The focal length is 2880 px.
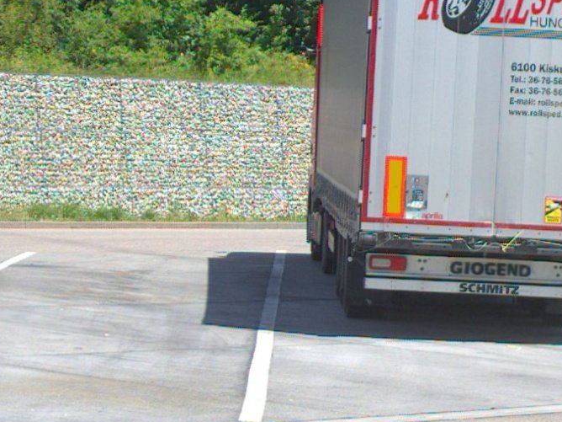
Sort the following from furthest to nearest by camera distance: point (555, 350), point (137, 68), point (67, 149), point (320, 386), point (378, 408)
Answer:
point (137, 68) → point (67, 149) → point (555, 350) → point (320, 386) → point (378, 408)

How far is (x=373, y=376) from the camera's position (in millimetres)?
22626

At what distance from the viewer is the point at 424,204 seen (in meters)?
26.7

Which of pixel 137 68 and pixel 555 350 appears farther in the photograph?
pixel 137 68

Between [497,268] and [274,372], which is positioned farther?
[497,268]

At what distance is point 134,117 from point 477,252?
2418 centimetres

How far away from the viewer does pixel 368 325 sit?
92.3 ft

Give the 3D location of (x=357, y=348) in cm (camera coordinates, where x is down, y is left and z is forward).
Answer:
(121, -67, 2557)

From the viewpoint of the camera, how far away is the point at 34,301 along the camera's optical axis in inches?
1167

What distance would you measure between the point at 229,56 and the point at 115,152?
6.31 meters

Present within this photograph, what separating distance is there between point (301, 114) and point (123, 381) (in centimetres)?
3461

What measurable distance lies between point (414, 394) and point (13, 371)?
3105 mm

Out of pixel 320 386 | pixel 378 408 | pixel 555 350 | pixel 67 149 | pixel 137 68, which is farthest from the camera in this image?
pixel 137 68

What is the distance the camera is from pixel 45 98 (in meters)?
51.7

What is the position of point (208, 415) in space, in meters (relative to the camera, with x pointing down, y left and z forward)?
(1.37, 0.49, 19.38)

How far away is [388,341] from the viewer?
85.7 feet

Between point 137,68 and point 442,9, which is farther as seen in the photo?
point 137,68

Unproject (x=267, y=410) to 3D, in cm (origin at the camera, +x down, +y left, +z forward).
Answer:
(135, 9, 1962)

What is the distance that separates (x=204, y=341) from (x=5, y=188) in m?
25.7

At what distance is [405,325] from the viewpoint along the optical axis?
28.3m

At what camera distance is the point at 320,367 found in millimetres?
23131

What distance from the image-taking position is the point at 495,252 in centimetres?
3016

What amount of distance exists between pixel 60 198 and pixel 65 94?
6.33ft
